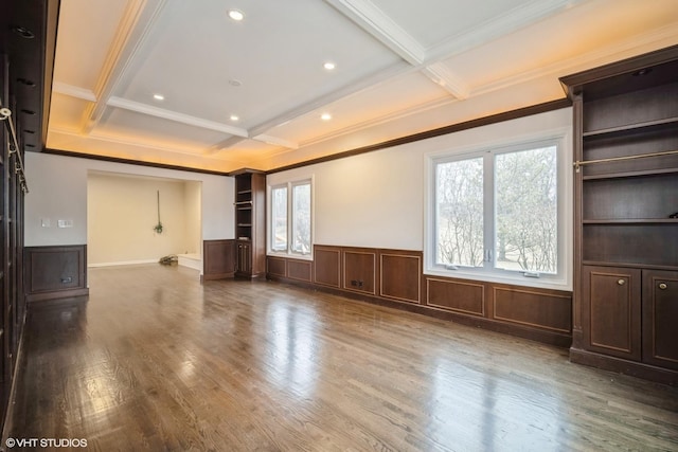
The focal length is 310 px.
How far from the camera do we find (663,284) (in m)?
2.57

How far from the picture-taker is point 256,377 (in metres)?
2.64

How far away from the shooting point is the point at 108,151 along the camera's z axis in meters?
6.20

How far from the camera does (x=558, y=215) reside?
335 centimetres

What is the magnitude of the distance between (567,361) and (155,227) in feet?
37.7

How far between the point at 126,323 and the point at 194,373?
6.62 ft

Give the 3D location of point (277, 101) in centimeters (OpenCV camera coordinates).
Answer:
(-88, -178, 436)

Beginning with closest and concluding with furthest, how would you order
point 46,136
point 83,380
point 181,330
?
point 83,380, point 181,330, point 46,136

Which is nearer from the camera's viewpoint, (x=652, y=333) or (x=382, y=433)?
(x=382, y=433)

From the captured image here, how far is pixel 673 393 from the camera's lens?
7.89ft

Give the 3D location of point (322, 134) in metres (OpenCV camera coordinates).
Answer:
(-0.32, -1.80, 6.05)

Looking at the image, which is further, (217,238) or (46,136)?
(217,238)

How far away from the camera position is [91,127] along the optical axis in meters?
5.23

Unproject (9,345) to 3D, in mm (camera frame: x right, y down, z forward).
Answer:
(-2433, 883, 2262)

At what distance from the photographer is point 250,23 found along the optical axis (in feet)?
8.77

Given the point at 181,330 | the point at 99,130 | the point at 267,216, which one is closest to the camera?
the point at 181,330

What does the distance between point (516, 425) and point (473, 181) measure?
2877 millimetres

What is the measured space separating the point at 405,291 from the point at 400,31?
345 cm

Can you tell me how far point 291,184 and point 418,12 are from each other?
4810 mm

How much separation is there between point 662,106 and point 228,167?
7815mm

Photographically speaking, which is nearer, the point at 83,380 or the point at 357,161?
the point at 83,380

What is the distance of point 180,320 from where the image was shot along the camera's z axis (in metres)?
4.21

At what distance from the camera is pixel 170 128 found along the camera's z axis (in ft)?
18.3
